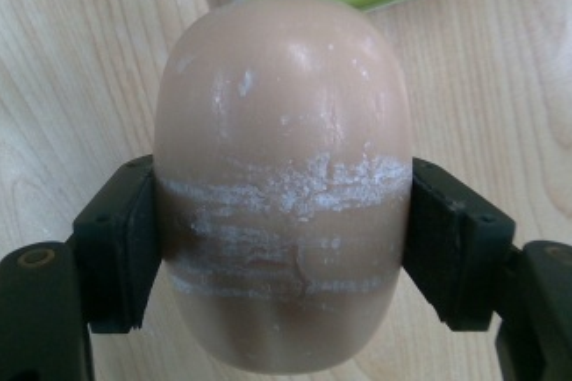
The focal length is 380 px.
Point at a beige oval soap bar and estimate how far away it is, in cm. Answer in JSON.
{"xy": [283, 167], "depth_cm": 6.4}
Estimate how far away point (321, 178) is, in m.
0.07
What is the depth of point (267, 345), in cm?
7.2
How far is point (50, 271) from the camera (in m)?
0.06
